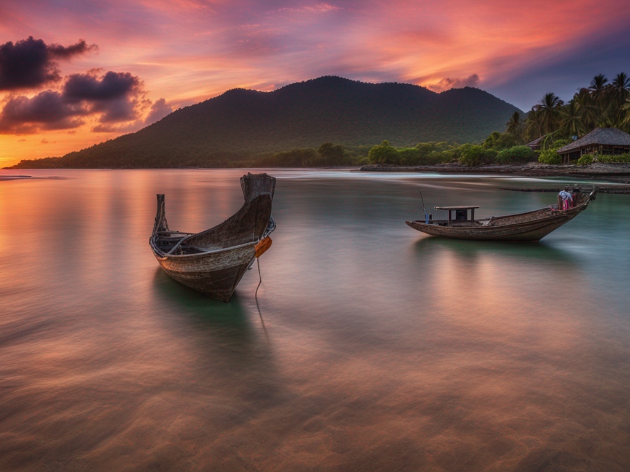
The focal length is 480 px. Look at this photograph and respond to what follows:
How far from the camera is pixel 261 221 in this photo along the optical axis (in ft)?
36.5

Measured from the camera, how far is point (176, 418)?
17.7 ft

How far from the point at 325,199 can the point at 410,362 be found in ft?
108

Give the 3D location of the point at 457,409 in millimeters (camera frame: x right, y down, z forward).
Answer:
(1642, 2015, 5640)

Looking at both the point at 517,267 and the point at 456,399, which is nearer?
the point at 456,399

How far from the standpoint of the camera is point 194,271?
30.4 feet

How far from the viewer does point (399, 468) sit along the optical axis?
4.66 meters

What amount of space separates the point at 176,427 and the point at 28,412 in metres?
1.85

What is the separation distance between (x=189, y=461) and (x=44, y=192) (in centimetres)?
5529

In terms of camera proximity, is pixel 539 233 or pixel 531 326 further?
pixel 539 233

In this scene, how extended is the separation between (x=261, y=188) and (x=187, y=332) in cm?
416

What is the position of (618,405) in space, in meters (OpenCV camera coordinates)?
(3.55, 2.00, 5.83)

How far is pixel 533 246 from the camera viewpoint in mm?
16356

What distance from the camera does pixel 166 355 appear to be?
7.30m

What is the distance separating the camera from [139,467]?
179 inches

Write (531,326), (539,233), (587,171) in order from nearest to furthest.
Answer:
(531,326)
(539,233)
(587,171)

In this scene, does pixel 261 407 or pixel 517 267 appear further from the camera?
pixel 517 267

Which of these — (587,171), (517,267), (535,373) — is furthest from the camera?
(587,171)

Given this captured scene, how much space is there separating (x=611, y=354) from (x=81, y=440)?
24.2ft

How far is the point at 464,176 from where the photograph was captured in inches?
3104

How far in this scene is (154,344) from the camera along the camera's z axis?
7.74 m

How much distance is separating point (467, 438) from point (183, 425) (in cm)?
307

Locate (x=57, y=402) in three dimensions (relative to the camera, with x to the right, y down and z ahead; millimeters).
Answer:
(-3153, 2039, 5664)
